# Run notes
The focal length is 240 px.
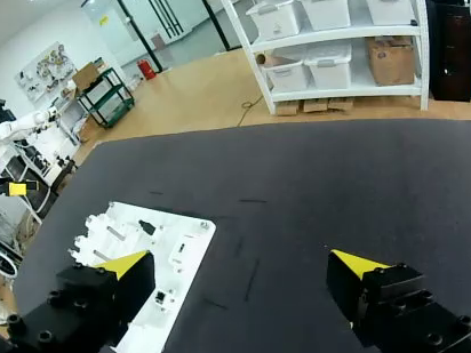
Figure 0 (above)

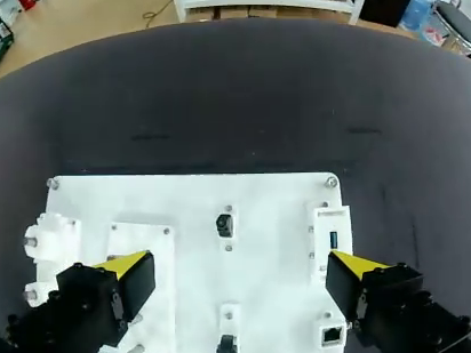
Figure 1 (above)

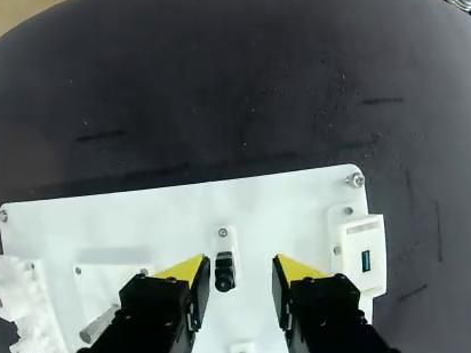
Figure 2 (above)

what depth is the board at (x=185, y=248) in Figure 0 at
That's 0.32m.
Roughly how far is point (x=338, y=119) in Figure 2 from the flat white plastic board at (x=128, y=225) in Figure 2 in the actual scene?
I get 0.15m.
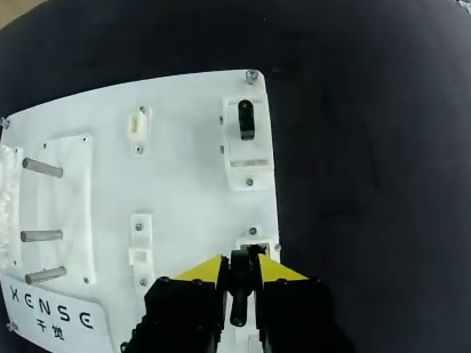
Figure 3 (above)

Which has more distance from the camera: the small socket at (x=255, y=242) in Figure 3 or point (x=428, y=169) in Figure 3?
It would be point (x=428, y=169) in Figure 3.
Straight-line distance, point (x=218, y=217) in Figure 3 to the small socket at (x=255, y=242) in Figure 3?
I get 0.03m.
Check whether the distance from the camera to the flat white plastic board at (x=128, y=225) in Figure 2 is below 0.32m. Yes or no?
Yes.
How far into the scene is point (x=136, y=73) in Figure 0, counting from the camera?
The depth is 3.64m.
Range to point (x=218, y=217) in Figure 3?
It's about 0.16m away.
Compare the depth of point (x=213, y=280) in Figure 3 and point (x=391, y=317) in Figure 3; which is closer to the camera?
Should be point (x=213, y=280) in Figure 3.
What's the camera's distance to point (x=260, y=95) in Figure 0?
It's 1.89m away.
